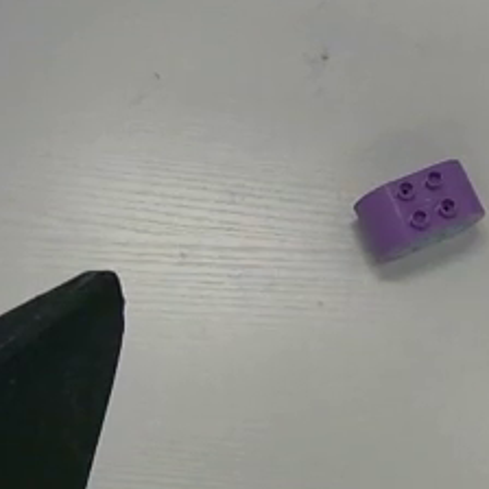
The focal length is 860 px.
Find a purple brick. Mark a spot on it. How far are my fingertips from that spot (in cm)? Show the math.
Where the fingertips would meet: pixel (335, 292), depth ≈ 14.9 cm
Purple brick: pixel (422, 208), depth ≈ 42.7 cm
Forward = object depth − fingertip depth = 42.7 − 14.9 = 27.8 cm
Right of the fingertips ≈ 3.3 cm
Down from the fingertips ≈ -1.0 cm
Total distance = √(forward² + right² + down²) = √(27.8² + 3.3² + (-1.0)²) = 28.0 cm
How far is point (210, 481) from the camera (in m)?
0.415
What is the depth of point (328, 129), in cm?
48.3
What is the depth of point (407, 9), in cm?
51.6
